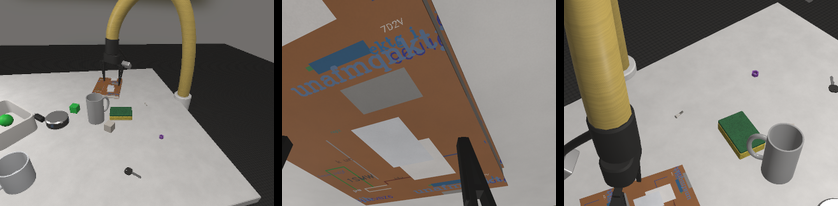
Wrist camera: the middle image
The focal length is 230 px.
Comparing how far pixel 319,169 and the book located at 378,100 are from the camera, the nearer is the book located at 378,100.
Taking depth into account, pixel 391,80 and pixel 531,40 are 7 cm apart.
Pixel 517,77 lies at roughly 12 cm from the camera.
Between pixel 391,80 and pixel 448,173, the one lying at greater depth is pixel 448,173.
